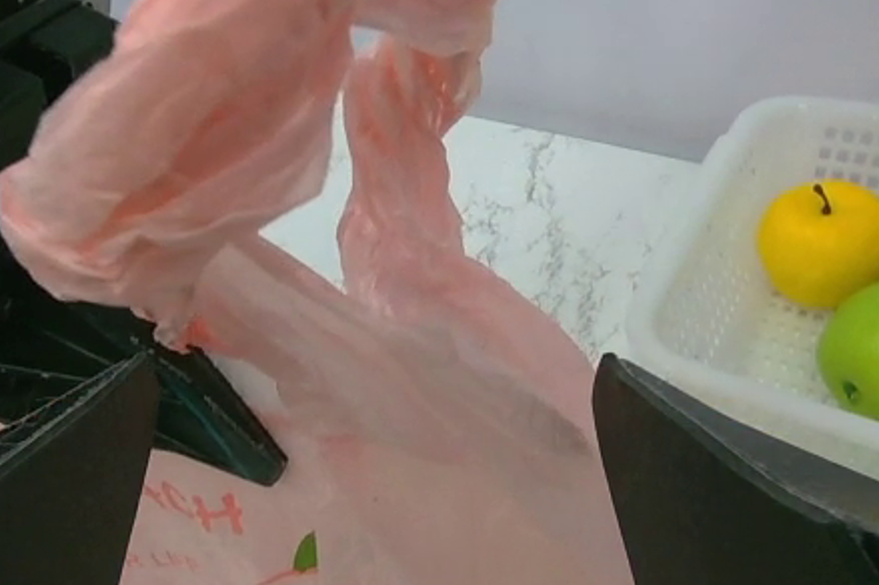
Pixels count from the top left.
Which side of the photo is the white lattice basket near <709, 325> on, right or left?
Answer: right
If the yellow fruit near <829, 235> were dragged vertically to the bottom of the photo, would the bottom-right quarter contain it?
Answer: yes
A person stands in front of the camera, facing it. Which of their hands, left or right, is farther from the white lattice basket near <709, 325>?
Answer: right
